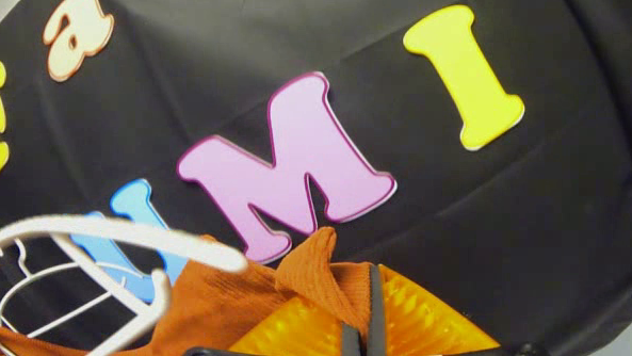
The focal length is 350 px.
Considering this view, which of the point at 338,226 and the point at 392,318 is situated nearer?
the point at 392,318

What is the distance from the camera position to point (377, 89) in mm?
559

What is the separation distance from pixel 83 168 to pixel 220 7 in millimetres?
498

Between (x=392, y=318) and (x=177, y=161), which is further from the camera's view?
(x=177, y=161)

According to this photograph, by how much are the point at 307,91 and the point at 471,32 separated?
1.088 ft

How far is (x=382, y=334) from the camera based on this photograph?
3.80 inches

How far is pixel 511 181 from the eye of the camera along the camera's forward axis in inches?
22.38

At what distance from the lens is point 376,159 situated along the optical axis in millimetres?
573

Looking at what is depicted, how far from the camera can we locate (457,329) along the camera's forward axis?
0.09m

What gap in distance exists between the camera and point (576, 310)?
0.62m

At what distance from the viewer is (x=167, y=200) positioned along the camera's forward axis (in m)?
0.62

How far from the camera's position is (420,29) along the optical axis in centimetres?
53.4

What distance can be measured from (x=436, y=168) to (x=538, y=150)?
0.718ft

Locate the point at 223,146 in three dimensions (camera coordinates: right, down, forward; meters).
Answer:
(-0.165, -0.058, 0.589)

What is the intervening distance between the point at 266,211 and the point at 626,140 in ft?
2.64

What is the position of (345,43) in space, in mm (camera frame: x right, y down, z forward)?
(49, -266, 554)

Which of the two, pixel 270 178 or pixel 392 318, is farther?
pixel 270 178

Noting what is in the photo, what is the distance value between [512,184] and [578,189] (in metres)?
0.18

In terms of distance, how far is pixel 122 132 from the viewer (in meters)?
0.62

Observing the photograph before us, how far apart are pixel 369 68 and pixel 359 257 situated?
1.246 ft

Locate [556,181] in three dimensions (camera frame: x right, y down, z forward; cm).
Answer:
(47.6, 3.3, 56.6)
